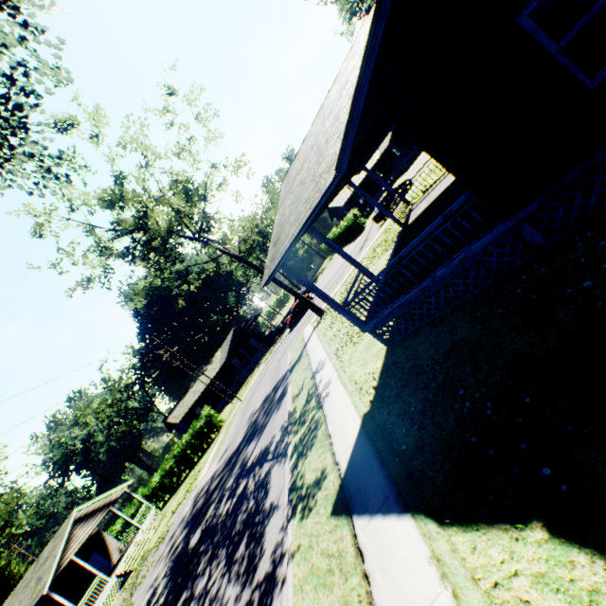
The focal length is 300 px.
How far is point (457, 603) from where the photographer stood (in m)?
3.51

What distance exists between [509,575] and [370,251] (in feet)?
75.6

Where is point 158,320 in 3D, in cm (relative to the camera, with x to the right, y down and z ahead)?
(-2816, 342, 5909)

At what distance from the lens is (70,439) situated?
71938 mm

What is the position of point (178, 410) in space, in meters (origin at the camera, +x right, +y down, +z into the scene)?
(-19.58, 16.90, 47.66)

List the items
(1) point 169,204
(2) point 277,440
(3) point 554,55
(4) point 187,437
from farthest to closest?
(4) point 187,437 → (1) point 169,204 → (2) point 277,440 → (3) point 554,55

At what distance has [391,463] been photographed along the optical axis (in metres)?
6.02

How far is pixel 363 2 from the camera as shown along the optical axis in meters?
71.2

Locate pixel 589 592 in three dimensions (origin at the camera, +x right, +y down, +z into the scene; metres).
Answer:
(2.62, 2.65, 2.77)

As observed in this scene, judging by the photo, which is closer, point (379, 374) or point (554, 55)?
point (554, 55)

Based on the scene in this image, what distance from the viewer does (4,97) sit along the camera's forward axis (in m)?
14.0

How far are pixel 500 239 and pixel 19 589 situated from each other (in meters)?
40.3

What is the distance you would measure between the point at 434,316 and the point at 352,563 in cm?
594

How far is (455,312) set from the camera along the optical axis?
7785mm

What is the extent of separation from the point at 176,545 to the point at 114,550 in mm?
20392

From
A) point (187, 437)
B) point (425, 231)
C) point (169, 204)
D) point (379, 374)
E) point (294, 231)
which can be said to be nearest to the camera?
point (425, 231)

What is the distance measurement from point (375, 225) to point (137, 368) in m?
53.5

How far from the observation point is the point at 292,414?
14.0 m

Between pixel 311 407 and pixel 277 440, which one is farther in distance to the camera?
pixel 277 440

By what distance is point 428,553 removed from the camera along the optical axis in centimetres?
420

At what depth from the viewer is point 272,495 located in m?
10.3

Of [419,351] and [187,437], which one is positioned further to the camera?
[187,437]

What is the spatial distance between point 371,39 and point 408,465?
7412 millimetres
